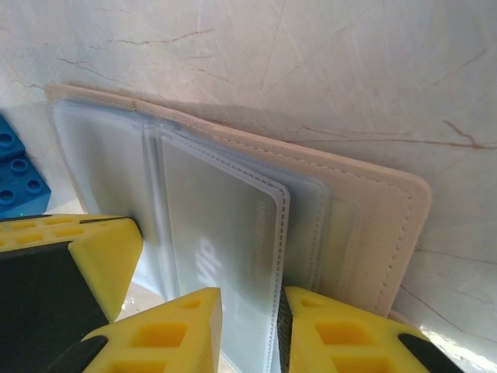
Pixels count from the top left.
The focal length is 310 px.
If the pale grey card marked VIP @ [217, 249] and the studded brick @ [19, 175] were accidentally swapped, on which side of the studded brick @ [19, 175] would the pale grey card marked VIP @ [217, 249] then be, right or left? left
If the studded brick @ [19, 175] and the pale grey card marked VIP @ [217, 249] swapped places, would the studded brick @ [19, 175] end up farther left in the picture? no
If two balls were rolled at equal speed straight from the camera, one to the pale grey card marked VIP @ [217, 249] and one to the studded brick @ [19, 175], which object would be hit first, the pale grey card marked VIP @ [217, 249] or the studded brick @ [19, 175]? the pale grey card marked VIP
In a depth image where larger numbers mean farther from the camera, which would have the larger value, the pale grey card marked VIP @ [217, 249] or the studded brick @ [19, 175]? the studded brick
